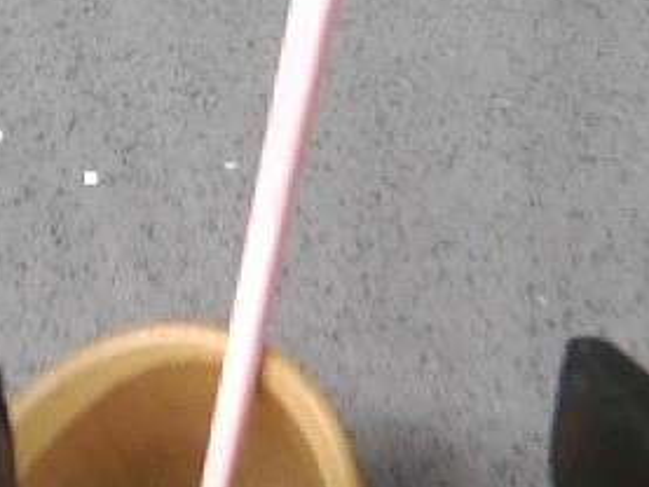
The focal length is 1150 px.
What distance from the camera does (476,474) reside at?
35.1cm

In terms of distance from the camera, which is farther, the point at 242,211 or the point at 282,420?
the point at 242,211

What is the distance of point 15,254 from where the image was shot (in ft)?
1.344

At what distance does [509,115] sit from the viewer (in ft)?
1.370

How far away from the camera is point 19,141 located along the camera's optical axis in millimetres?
437

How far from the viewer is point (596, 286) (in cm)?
37.8

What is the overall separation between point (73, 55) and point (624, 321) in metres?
0.236

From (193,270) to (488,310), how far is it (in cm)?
10.0

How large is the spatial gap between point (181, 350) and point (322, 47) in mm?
76

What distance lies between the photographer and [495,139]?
1.355ft

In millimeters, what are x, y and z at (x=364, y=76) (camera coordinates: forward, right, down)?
(435, 15, -64)

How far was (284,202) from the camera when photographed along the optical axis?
8.40 inches

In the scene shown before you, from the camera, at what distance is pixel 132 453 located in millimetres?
263

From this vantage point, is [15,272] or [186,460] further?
[15,272]

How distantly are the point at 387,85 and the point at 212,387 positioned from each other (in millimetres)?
209

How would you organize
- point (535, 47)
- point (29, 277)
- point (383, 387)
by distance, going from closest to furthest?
point (383, 387), point (29, 277), point (535, 47)

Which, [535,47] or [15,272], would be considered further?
[535,47]

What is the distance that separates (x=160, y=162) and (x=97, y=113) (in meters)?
0.037

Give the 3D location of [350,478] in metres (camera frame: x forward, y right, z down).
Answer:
(0.219, 0.005, 0.043)

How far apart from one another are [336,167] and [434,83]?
2.02 inches

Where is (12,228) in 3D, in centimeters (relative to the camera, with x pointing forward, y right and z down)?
(41.6, -11.3, -0.5)

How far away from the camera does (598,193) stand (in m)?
0.397

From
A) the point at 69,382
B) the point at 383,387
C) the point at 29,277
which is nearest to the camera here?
the point at 69,382
